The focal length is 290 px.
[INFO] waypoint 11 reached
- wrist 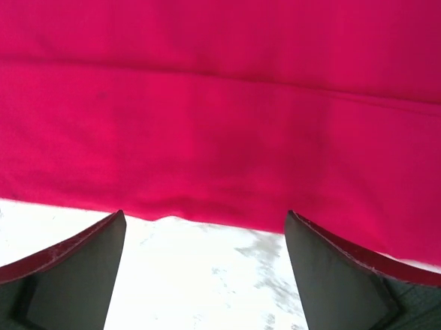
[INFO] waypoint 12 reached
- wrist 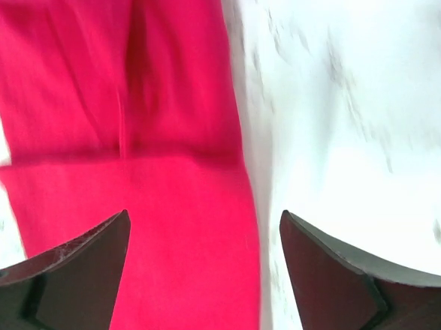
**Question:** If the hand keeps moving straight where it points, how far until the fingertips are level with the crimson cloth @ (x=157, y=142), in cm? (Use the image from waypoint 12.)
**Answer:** 8.1 cm

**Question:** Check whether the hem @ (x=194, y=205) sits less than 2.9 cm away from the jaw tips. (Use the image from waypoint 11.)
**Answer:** no

